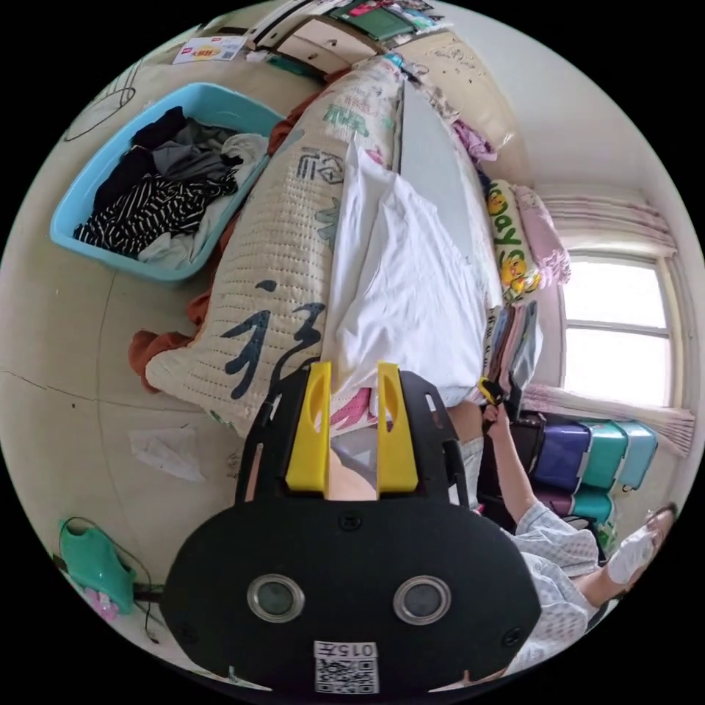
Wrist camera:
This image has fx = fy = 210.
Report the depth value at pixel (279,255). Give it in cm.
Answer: Roughly 16.6 centimetres from the viewpoint.
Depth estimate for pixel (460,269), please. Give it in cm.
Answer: About 43.8 centimetres from the camera.
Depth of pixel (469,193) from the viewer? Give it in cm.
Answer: Its depth is about 75.2 centimetres.
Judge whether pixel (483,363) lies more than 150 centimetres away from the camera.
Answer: No
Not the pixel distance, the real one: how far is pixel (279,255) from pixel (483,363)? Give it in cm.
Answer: They're about 85.5 centimetres apart.
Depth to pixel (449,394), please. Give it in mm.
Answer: Pixel (449,394) sits about 456 millimetres away.
